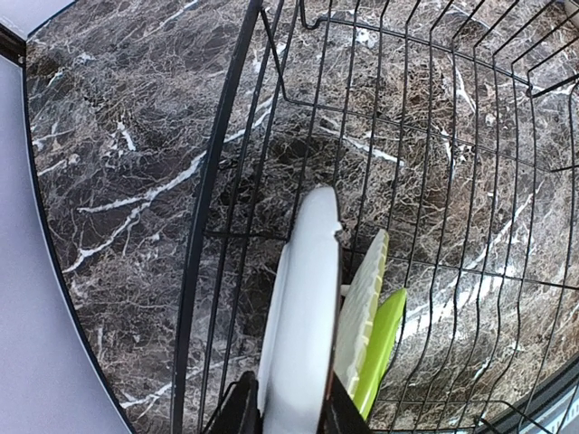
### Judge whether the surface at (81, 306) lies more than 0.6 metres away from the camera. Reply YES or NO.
NO

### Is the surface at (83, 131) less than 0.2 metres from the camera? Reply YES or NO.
NO

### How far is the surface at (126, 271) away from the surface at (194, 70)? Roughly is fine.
Somewhere around 0.21 metres.

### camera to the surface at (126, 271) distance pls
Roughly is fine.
Around 0.27 metres.

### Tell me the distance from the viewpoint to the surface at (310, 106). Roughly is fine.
The surface at (310, 106) sits about 0.28 metres away.

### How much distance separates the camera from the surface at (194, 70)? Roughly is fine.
The camera is 0.28 metres from the surface at (194, 70).

